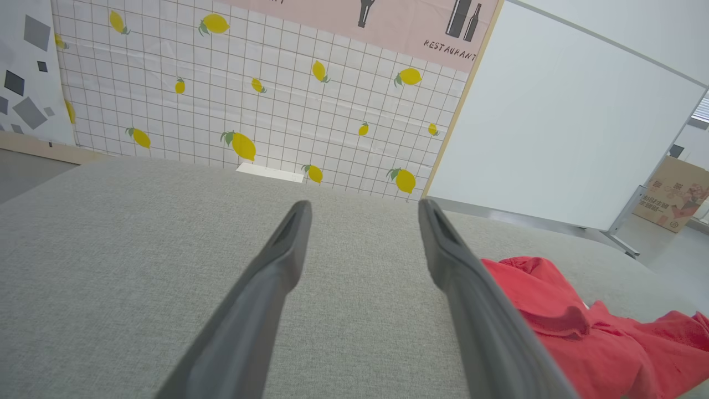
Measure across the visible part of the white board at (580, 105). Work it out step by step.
True span ≈ 74.0 cm
Edges: (535, 216), (606, 43)
Span in the image = √((606 − 535)² + (216 − 43)²) = 187 px
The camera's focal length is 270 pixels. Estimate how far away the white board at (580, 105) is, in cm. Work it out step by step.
Depth = focal length × true span ÷ span in the image = 270 × 74.0 ÷ 187 = 106.8 cm
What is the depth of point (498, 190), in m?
1.192
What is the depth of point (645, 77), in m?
0.985
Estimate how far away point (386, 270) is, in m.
0.307
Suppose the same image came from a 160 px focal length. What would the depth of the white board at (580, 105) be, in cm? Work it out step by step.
Depth = focal length × true span ÷ span in the image = 160 × 74.0 ÷ 187 = 63.3 cm
